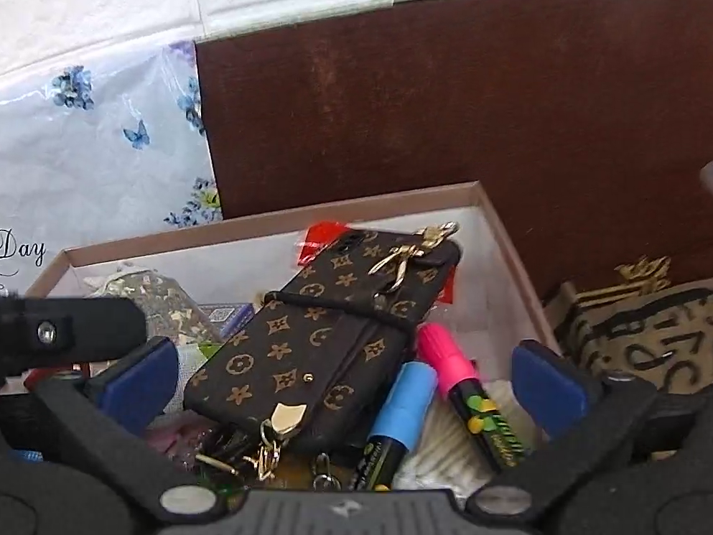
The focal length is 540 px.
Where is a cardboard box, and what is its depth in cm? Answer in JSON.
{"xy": [237, 258], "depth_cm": 34.9}
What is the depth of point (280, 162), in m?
0.340
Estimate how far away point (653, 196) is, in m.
0.343
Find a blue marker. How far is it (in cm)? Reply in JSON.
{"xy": [396, 427], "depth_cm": 19.3}
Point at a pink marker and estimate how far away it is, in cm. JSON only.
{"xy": [460, 385], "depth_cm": 21.1}
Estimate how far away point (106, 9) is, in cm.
32.9
